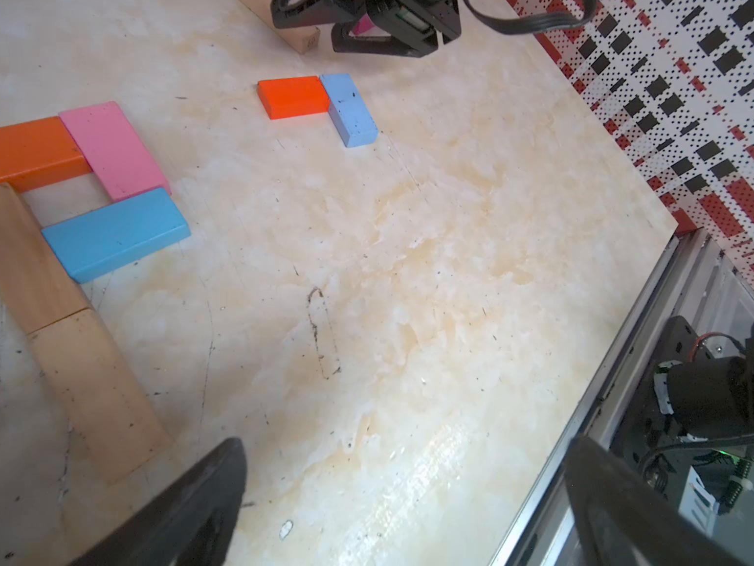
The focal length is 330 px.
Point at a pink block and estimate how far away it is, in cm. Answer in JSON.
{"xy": [108, 141], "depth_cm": 19.3}
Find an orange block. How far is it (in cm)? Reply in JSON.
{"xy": [297, 96], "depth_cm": 26.3}
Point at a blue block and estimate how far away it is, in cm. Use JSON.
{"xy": [104, 238], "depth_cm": 17.6}
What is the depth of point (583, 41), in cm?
49.9
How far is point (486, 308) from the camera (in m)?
0.280
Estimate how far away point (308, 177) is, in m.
0.256
